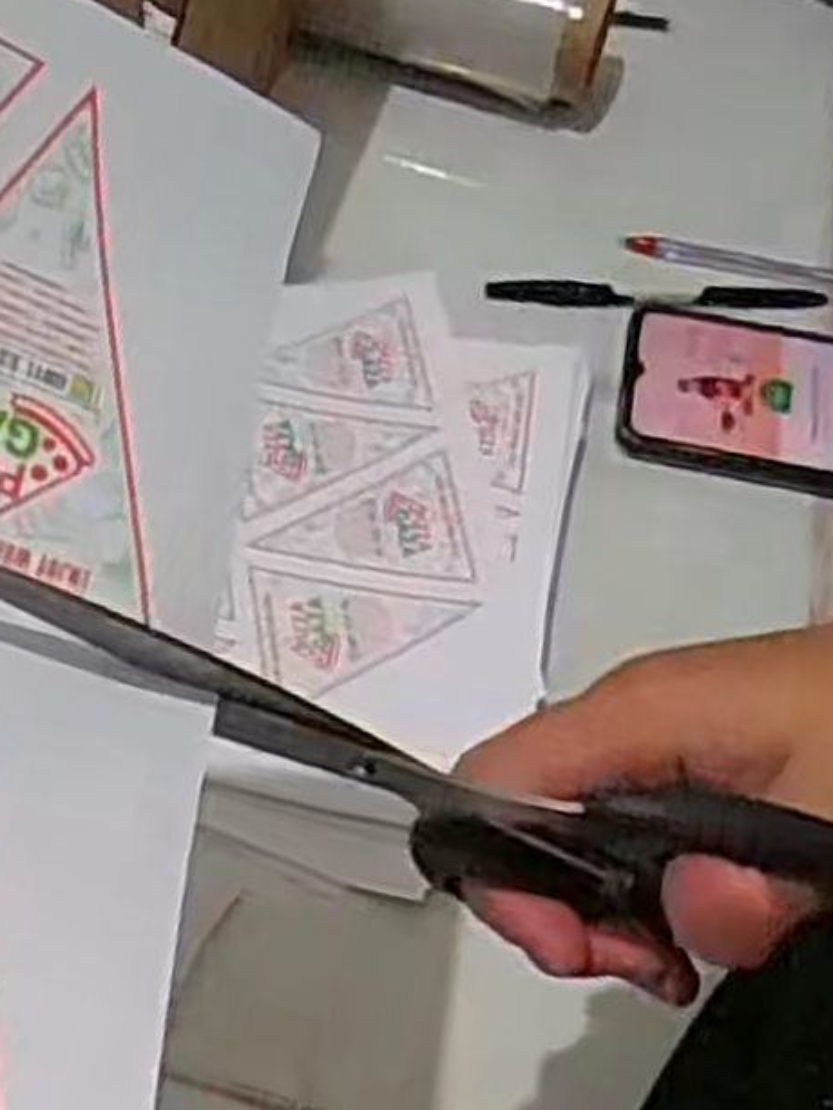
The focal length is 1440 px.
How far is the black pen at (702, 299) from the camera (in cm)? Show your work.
Edges: (484, 292), (827, 301)
Physical size parallel to the image plane ≈ 15.3 cm
Size in the image = sqrt((827 - 484)^2 + (301 - 292)^2) = 343 px
Distance = focal length * physical size / size in the image = 1440 * 15.3 / 343 = 64.2 cm
